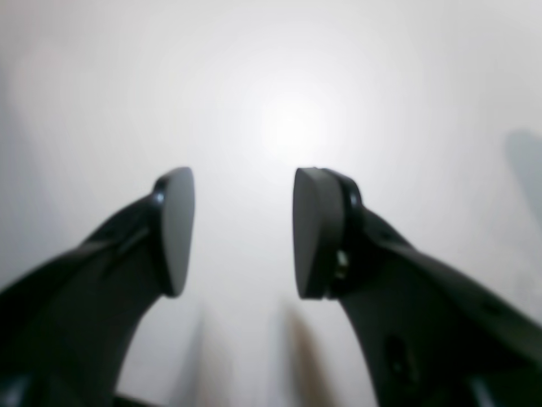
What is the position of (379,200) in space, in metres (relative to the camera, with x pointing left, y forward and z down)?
(-0.068, 0.200, -0.002)

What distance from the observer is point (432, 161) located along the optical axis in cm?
20.5

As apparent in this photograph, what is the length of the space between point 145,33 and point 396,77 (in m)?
0.203

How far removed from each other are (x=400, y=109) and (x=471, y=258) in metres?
0.104

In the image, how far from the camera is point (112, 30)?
0.254 meters

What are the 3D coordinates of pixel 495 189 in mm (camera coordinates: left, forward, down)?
(-136, 196, -8)

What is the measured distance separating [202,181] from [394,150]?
131 mm

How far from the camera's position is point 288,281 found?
0.192m

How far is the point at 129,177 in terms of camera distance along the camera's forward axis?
0.221m

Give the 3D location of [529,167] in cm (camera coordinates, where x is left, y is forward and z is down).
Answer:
(-15.7, 19.8, -2.2)

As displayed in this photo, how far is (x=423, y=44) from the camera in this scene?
22.9 cm

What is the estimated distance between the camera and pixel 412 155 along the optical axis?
20.7 cm

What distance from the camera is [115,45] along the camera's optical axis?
0.250 meters

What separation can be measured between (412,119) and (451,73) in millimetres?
45

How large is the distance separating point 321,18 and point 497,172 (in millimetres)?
165

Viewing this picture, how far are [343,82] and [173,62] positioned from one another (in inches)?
5.27

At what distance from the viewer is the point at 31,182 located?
0.738ft

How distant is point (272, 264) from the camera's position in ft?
0.642
